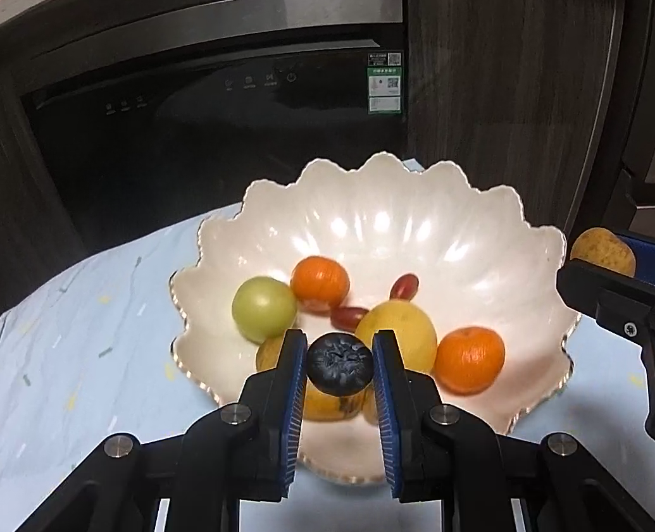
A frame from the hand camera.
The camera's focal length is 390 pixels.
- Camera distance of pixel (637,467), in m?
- That's 0.18m.
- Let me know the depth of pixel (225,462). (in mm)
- 65mm, roughly.
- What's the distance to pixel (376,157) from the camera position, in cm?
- Its depth is about 35cm.
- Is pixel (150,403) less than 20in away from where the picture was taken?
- yes
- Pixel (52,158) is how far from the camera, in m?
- Somewhere near 0.51m.
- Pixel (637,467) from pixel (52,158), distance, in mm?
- About 809mm, straight-line.
